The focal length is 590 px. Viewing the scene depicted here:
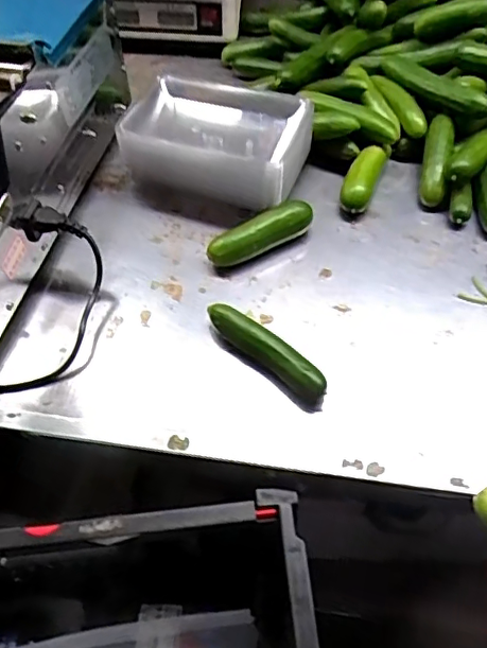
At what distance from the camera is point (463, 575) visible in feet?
2.916

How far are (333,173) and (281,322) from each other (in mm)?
232

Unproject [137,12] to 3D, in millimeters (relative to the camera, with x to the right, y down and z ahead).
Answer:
(-159, -468, 885)

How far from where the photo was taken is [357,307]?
585 mm

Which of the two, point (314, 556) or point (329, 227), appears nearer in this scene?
point (329, 227)

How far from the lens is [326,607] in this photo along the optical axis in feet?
3.092

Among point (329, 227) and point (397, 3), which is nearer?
point (329, 227)

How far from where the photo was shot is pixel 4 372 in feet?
1.841

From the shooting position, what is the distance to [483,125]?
693mm

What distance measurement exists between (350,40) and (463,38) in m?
0.139

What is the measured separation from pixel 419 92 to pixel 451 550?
65.9 cm

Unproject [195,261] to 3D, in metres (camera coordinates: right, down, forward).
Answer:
(-0.051, -0.067, 0.631)

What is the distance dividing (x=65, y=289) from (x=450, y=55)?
1.783 feet

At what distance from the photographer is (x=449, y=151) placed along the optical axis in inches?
25.88

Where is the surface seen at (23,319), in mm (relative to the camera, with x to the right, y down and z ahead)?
(-219, -4, 589)

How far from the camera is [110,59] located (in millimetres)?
733

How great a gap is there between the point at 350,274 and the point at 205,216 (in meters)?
0.187

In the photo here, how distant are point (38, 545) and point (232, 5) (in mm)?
782

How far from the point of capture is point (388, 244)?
645 mm

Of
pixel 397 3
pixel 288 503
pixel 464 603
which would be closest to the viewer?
pixel 288 503

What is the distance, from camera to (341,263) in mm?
627

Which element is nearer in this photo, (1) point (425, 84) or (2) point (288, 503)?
(2) point (288, 503)

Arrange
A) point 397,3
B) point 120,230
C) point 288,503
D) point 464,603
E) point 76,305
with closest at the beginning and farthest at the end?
1. point 288,503
2. point 76,305
3. point 120,230
4. point 397,3
5. point 464,603
